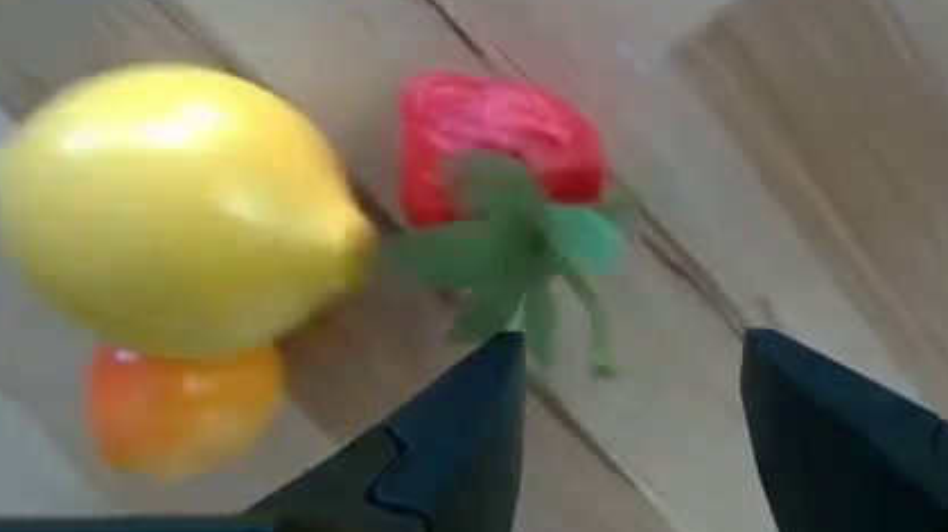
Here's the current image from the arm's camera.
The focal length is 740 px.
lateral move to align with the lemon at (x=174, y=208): 6 centimeters to the left.
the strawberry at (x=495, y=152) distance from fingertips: 4 centimeters.
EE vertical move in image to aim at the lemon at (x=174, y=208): Up.
